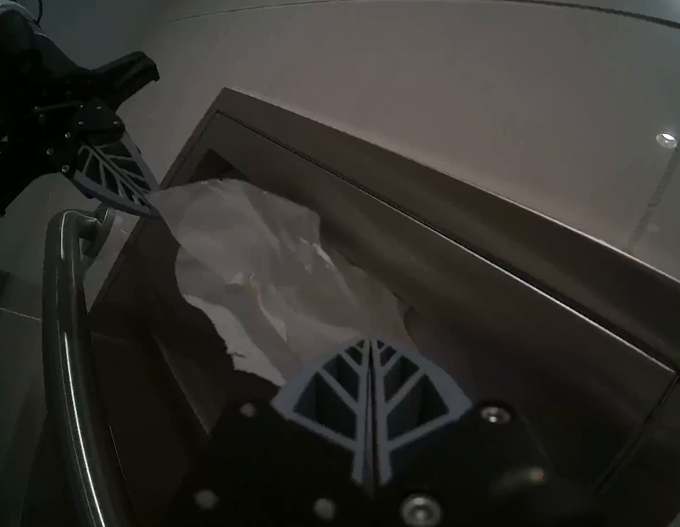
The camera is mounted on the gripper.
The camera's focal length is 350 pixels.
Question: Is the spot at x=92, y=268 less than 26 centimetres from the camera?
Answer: No

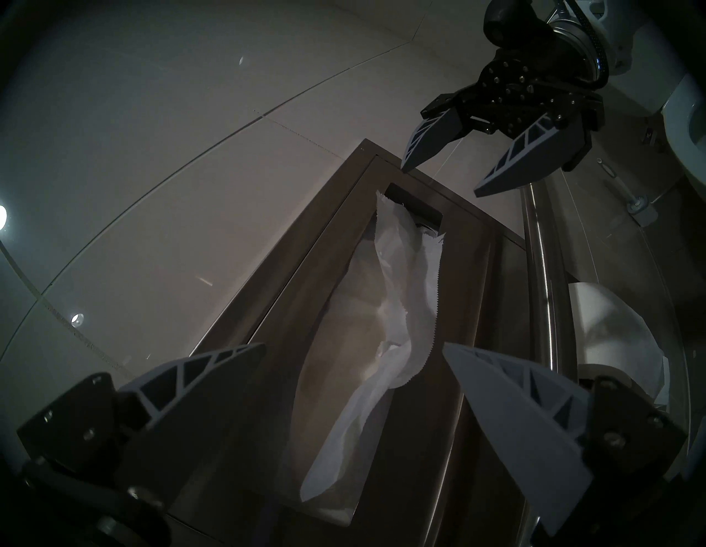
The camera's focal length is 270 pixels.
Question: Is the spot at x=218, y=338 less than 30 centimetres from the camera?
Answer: Yes

